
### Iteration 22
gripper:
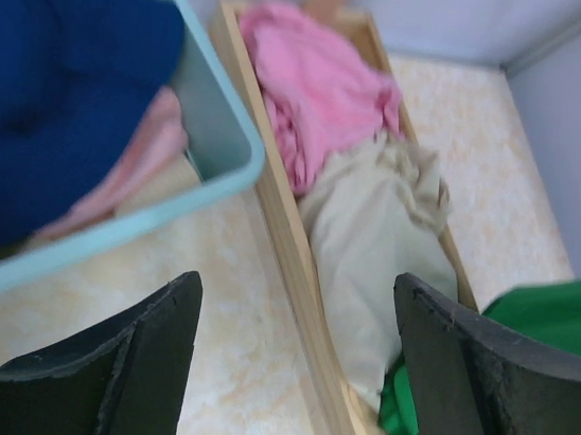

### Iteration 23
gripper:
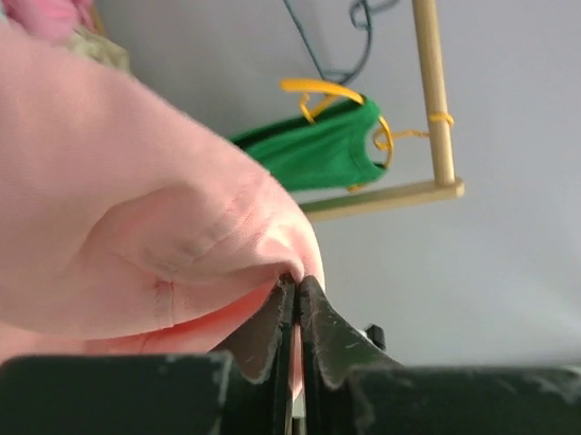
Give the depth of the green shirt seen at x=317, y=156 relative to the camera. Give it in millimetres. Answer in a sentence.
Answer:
It's about 614 mm away.
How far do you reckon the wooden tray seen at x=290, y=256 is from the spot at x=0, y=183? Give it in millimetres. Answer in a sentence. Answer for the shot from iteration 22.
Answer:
My estimate is 266 mm.
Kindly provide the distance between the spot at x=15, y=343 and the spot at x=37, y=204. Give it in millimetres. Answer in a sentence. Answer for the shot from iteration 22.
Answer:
The distance is about 123 mm.
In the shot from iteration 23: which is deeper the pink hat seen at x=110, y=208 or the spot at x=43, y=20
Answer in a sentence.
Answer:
The farther one is the spot at x=43, y=20.
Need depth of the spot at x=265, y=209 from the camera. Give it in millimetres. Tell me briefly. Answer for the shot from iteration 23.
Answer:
161 mm from the camera.
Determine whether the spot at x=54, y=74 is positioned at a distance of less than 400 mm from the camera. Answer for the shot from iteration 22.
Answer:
Yes
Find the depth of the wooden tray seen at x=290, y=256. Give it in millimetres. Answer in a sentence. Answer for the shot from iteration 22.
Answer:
The wooden tray seen at x=290, y=256 sits about 449 mm away.
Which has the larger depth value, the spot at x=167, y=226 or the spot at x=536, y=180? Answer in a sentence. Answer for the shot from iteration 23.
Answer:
The farther one is the spot at x=536, y=180.
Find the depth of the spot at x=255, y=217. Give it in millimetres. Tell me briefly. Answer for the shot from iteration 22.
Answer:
Looks like 480 mm.
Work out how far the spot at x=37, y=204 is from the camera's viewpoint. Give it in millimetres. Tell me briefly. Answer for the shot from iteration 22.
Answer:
Roughly 321 mm from the viewpoint.
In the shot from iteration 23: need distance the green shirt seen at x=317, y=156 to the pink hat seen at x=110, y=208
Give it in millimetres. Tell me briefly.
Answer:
Roughly 470 mm in a straight line.
